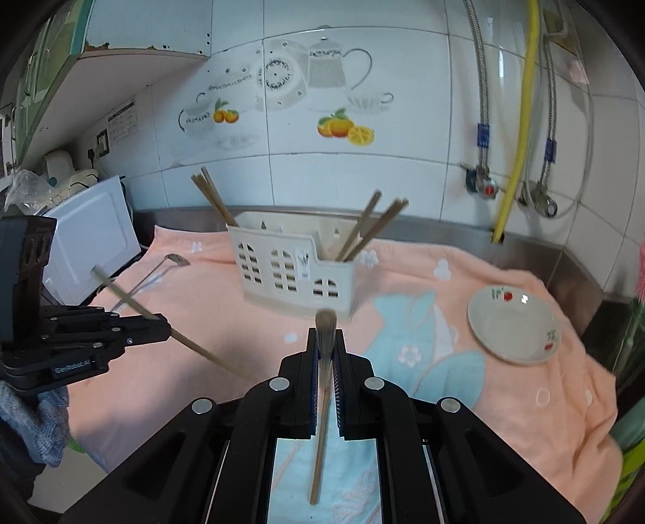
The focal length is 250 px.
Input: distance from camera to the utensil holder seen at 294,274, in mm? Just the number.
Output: 346
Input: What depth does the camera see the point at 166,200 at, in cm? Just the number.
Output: 55.8
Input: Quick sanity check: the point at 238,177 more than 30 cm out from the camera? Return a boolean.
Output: true
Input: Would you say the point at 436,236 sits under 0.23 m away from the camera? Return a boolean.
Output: false
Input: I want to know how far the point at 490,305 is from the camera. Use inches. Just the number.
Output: 14.3
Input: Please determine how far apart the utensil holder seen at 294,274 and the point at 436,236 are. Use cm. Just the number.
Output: 26.4
